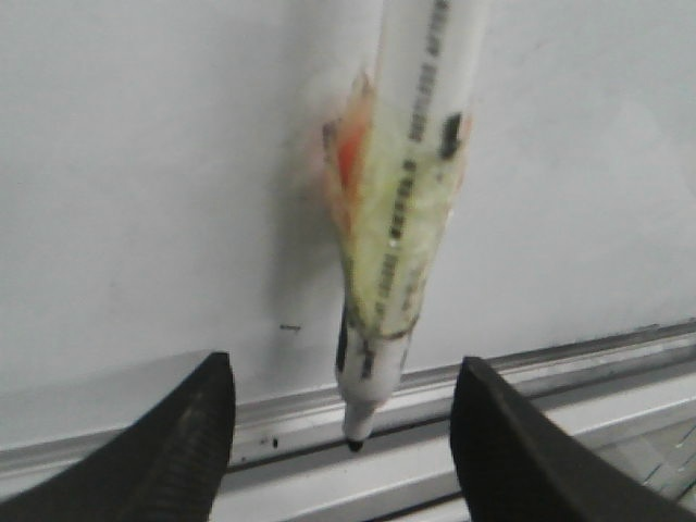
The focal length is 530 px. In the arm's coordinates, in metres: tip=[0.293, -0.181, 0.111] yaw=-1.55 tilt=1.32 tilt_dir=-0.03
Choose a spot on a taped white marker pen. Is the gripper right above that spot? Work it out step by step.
Taped white marker pen: pixel (397, 141)
Where the gripper would land: (346, 391)
Error right in the image: about -0.005 m (as if seen from straight overhead; perspective puts the point's pixel right of the landing spot)
Error up in the image: about 0.007 m
Image right, in the arm's axes = (cos(yaw), sin(yaw)) = (cos(-1.55), sin(-1.55)) = (0.021, -1.000)
Image up, in the arm's axes = (-sin(yaw), cos(yaw)) = (1.000, 0.021)
Move = error right * image right + error up * image up = -0.005 * (0.021, -1.000) + 0.007 * (1.000, 0.021) = (0.007, 0.005) m
New position = tip + move = (0.293, -0.181) + (0.007, 0.005) = (0.300, -0.176) m
Distance to move = sqrt(0.007^2 + 0.005^2) = 0.009 m
Lined up (within 0.02 m)? 0.009 < 0.02, so yes
